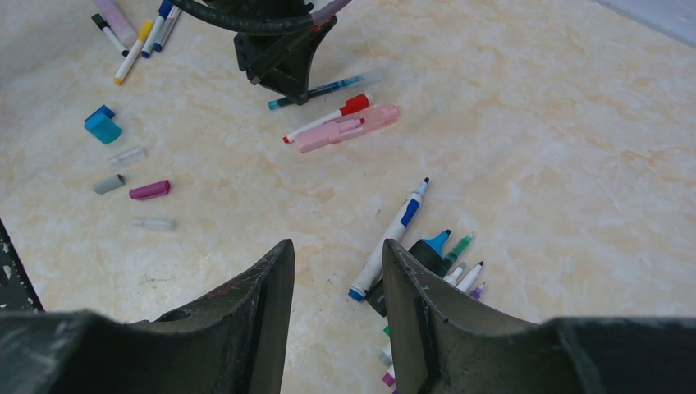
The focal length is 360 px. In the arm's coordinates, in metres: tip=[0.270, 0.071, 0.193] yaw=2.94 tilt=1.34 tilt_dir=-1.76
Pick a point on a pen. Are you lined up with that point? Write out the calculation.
Pen: at (370, 271)
Where the gripper would land if it went straight down: (357, 318)
Gap right in the picture ~ 0.013 m
Gap up in the picture ~ 0.037 m
Picture right, in the arm's axes = (cos(yaw), sin(yaw)) = (cos(2.94), sin(2.94)) = (-0.980, 0.200)
Picture up, in the arm's axes = (-sin(yaw), cos(yaw)) = (-0.200, -0.980)
Move = gap right * picture right + gap up * picture up = 0.013 * (-0.980, 0.200) + 0.037 * (-0.200, -0.980) = (-0.020, -0.034) m
New position = tip + move = (0.270, 0.071) + (-0.020, -0.034) = (0.250, 0.037) m
Distance to move = sqrt((-0.020)**2 + (-0.034)**2) = 0.039 m
Lined up (within 0.02 m)? 0.039 >= 0.02, so no
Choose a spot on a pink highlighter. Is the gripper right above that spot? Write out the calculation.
Pink highlighter: at (349, 126)
Where the gripper would land if it went straight down: (357, 318)
Gap right in the picture ~ -0.005 m
Gap up in the picture ~ 0.200 m
Picture right, in the arm's axes = (cos(yaw), sin(yaw)) = (cos(2.94), sin(2.94)) = (-0.980, 0.200)
Picture up, in the arm's axes = (-sin(yaw), cos(yaw)) = (-0.200, -0.980)
Move = gap right * picture right + gap up * picture up = -0.005 * (-0.980, 0.200) + 0.200 * (-0.200, -0.980) = (-0.035, -0.197) m
New position = tip + move = (0.270, 0.071) + (-0.035, -0.197) = (0.235, -0.126) m
Distance to move = sqrt((-0.035)**2 + (-0.197)**2) = 0.200 m
Lined up (within 0.02 m)? 0.200 >= 0.02, so no
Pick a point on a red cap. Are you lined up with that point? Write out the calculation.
Red cap: at (359, 103)
Where the gripper would land if it went straight down: (357, 318)
Gap right in the picture ~ 0.006 m
Gap up in the picture ~ 0.230 m
Picture right, in the arm's axes = (cos(yaw), sin(yaw)) = (cos(2.94), sin(2.94)) = (-0.980, 0.200)
Picture up, in the arm's axes = (-sin(yaw), cos(yaw)) = (-0.200, -0.980)
Move = gap right * picture right + gap up * picture up = 0.006 * (-0.980, 0.200) + 0.230 * (-0.200, -0.980) = (-0.052, -0.224) m
New position = tip + move = (0.270, 0.071) + (-0.052, -0.224) = (0.218, -0.153) m
Distance to move = sqrt((-0.052)**2 + (-0.224)**2) = 0.230 m
Lined up (within 0.02 m)? 0.230 >= 0.02, so no
